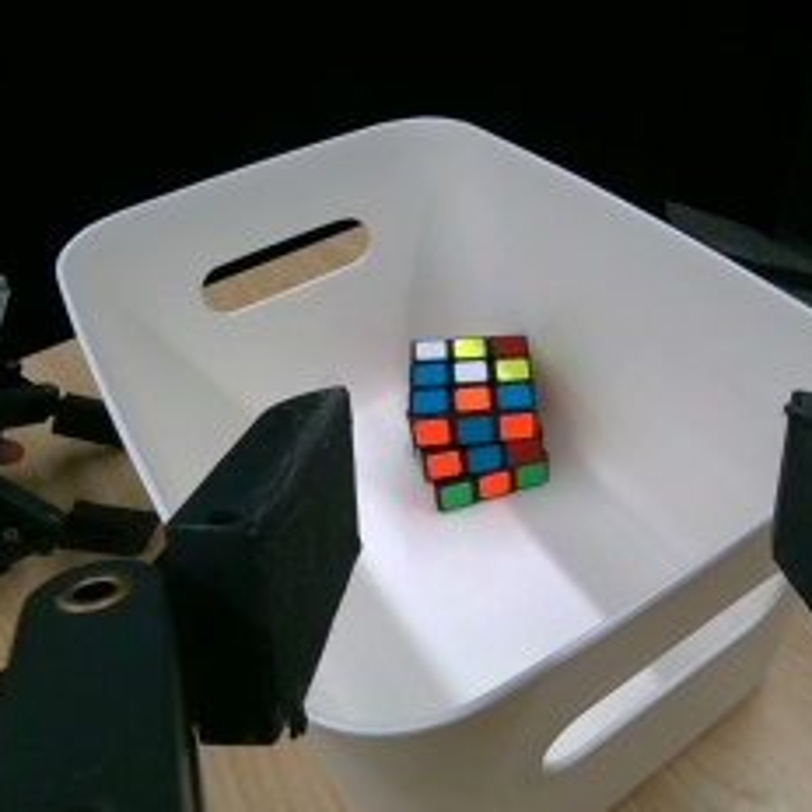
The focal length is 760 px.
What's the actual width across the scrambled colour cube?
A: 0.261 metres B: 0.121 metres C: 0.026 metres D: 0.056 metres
D
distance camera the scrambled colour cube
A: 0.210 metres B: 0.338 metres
B
